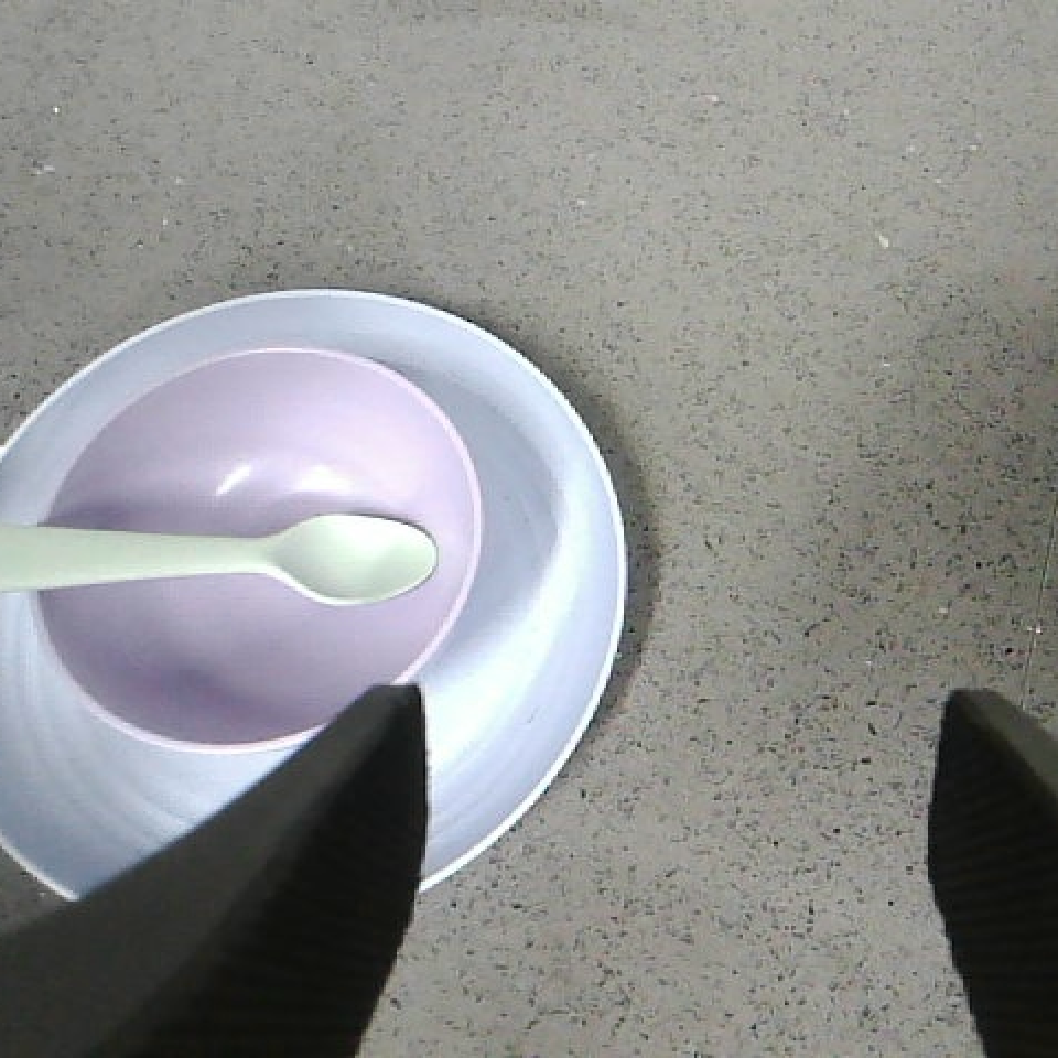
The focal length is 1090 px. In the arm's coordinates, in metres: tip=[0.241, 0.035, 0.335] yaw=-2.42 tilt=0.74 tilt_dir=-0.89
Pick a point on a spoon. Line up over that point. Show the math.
Spoon: at (344, 560)
Where the gripper would land: (641, 865)
Error right in the image ≈ -0.107 m
Error up in the image ≈ 0.101 m
Image right, in the arm's axes = (cos(yaw), sin(yaw)) = (cos(-2.42), sin(-2.42)) = (-0.751, -0.661)
Image up, in the arm's axes = (-sin(yaw), cos(yaw)) = (0.661, -0.751)
Move = error right × image right + error up × image up = -0.107 × (-0.751, -0.661) + 0.101 × (0.661, -0.751) = (0.147, -0.005) m
New position = tip + move = (0.241, 0.035) + (0.147, -0.005) = (0.388, 0.030) m
Distance to move = √(0.147² + (-0.005)²) = 0.147 m
Lined up before the move (within 0.02 m)? 0.147 ≥ 0.02, so no
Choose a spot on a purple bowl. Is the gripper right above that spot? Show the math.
Purple bowl: at (256, 441)
Where the gripper would land: (641, 865)
Error right in the image ≈ -0.144 m
Error up in the image ≈ 0.145 m
Image right, in the arm's axes = (cos(yaw), sin(yaw)) = (cos(-2.42), sin(-2.42)) = (-0.751, -0.661)
Image up, in the arm's axes = (-sin(yaw), cos(yaw)) = (0.661, -0.751)
Move = error right × image right + error up × image up = -0.144 × (-0.751, -0.661) + 0.145 × (0.661, -0.751) = (0.204, -0.014) m
New position = tip + move = (0.241, 0.035) + (0.204, -0.014) = (0.445, 0.021) m
Distance to move = √(0.204² + (-0.014)²) = 0.204 m
Lined up (within 0.02 m)? 0.204 ≥ 0.02, so no
